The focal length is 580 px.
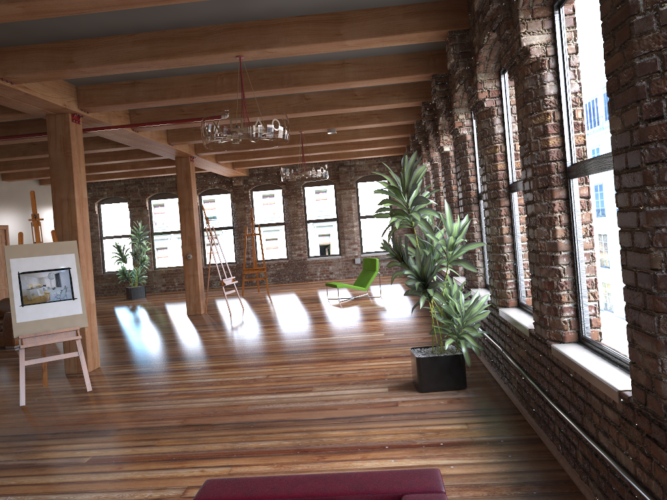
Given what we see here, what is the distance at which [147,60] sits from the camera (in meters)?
5.25

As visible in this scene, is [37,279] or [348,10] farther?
[37,279]

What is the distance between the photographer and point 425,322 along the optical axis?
27.5 feet

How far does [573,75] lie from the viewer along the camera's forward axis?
129 inches

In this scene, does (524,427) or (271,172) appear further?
(271,172)

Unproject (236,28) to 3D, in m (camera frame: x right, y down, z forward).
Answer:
(-0.87, -1.75, 5.18)

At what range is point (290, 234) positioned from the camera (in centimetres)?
1595

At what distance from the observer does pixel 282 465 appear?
12.1 ft

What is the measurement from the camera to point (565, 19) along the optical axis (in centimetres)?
333

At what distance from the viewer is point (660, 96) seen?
2037 mm

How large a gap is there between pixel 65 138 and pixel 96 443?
12.8 feet

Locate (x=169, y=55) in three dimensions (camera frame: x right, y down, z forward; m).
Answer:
(-1.48, -1.53, 5.23)

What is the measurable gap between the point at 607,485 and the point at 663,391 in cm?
88

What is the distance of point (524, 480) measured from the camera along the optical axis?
10.5 feet

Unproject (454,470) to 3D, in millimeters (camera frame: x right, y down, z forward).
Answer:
(712, 1457, 3401)

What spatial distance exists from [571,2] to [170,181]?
14214mm

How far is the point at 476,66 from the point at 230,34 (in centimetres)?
219

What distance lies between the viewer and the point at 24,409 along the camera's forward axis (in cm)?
546

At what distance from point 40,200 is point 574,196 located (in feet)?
46.5

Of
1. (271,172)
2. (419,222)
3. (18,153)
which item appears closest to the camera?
(419,222)

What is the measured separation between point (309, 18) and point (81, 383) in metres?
4.55

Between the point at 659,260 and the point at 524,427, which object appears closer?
the point at 659,260

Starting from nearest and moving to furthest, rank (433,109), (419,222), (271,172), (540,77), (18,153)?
1. (540,77)
2. (419,222)
3. (433,109)
4. (18,153)
5. (271,172)
